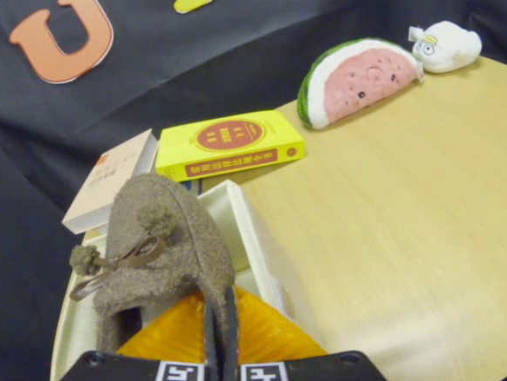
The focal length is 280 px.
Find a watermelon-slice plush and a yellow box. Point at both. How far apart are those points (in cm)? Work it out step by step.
Watermelon-slice plush: pixel (367, 68), depth ≈ 47.9 cm
Yellow box: pixel (252, 140), depth ≈ 50.6 cm
Offset in the image plane ≈ 28.9 cm
Depth offset = 50.6 − 47.9 = 2.7 cm
Straight-line distance = √(offset in the image plane² + depth offset²) = √(28.9² + 2.7²) = 29.0 cm
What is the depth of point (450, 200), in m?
0.270
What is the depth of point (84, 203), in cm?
48.0
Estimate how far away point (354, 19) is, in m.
0.694
